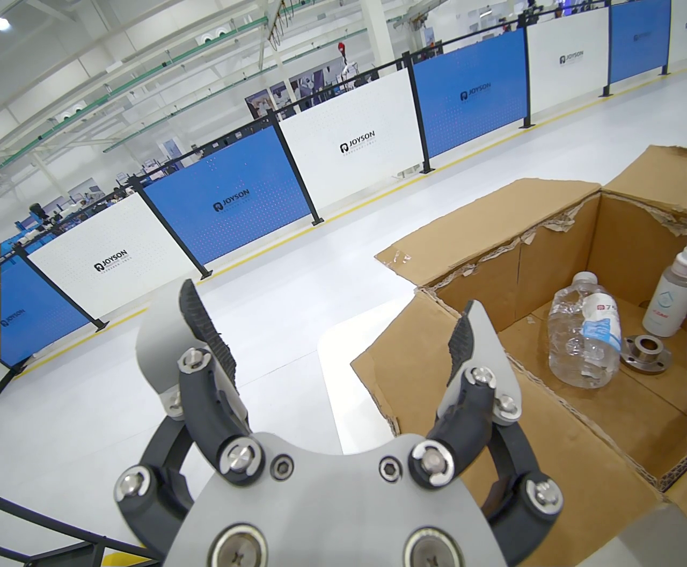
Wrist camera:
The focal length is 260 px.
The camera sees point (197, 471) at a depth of 1134 millimeters.
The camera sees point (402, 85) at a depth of 2456 millimeters.
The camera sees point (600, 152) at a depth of 1972 millimeters.
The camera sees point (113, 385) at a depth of 1906 millimeters.
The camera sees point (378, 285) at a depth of 1664 millimeters.
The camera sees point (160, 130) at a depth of 7495 millimeters.
